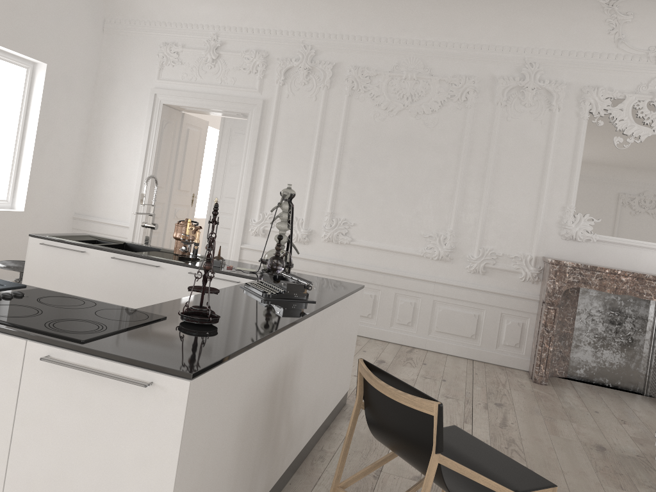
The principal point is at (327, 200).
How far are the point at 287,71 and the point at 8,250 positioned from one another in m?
3.88

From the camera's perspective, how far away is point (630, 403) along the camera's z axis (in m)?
5.41

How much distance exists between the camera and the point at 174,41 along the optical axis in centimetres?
732

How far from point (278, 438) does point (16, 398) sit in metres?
1.21

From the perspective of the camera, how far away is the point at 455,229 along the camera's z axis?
631cm

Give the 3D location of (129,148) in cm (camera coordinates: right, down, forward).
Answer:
(-259, -69, 741)

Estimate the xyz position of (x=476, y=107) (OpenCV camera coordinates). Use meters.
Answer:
(1.66, -1.04, 6.32)

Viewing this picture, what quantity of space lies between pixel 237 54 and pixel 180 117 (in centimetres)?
139

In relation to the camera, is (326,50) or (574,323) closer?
(574,323)

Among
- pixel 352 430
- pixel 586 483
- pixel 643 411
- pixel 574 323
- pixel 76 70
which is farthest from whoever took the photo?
pixel 76 70

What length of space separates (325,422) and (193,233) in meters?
1.73

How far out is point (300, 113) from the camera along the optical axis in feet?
22.4

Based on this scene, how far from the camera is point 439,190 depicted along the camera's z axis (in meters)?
6.38

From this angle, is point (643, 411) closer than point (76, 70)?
Yes

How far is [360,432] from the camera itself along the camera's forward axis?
370cm

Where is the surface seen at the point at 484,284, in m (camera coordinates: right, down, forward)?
(1.72, 0.91, 6.21)

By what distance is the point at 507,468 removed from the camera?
250cm

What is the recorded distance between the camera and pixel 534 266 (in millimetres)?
6063

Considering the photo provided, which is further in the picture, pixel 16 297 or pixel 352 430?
pixel 352 430

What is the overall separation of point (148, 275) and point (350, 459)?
1.83 m

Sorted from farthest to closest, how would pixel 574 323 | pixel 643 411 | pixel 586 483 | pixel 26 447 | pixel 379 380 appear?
pixel 574 323 > pixel 643 411 > pixel 586 483 > pixel 379 380 > pixel 26 447

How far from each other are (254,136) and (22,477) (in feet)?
17.8

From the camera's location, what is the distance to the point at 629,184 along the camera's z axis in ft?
19.4
